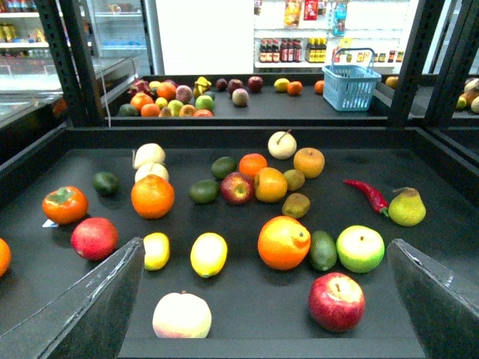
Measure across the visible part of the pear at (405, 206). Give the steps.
True size ≈ 7.3 cm
Endpoints: (389, 212), (422, 202)
Size in the image = √((422 − 389)² + (212 − 202)²) = 34 px
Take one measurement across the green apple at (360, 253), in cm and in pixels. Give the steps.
True size ≈ 9.0 cm
Endpoints: (360, 225), (360, 272)
Size in the image = 272 − 225 = 47 px
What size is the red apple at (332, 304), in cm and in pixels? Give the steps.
True size ≈ 8.5 cm
Endpoints: (316, 321), (355, 282)
Size in the image = √((355 − 316)² + (321 − 282)²) = 55 px
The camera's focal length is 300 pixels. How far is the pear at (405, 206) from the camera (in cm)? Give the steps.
Depth = focal length × true size / size in the image = 300 × 7.3 / 34 = 64.4 cm
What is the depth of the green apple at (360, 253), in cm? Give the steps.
Depth = focal length × true size / size in the image = 300 × 9.0 / 47 = 57.4 cm
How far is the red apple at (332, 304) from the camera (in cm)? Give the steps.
Depth = focal length × true size / size in the image = 300 × 8.5 / 55 = 46.4 cm
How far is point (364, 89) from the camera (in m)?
1.31
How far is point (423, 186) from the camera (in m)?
0.82
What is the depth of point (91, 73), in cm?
103.0
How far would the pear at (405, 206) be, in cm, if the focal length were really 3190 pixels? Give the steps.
Depth = focal length × true size / size in the image = 3190 × 7.3 / 34 = 684.9 cm
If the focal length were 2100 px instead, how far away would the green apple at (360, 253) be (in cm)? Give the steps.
Depth = focal length × true size / size in the image = 2100 × 9.0 / 47 = 402.1 cm
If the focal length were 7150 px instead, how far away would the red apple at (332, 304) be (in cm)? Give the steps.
Depth = focal length × true size / size in the image = 7150 × 8.5 / 55 = 1105.0 cm
